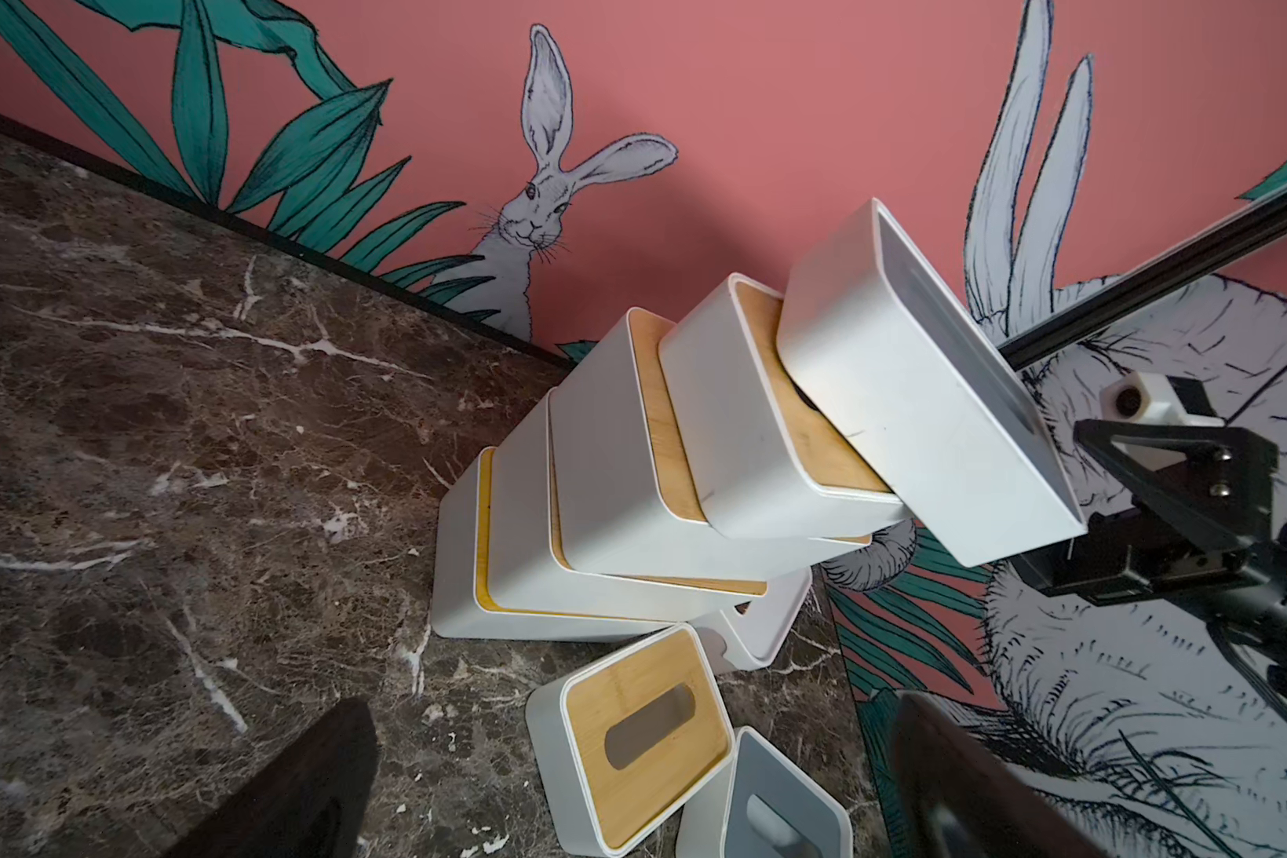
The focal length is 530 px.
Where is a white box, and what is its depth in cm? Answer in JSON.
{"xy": [887, 354], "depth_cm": 23.5}
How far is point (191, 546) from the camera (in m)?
0.367
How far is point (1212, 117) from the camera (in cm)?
51.7
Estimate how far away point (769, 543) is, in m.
0.306
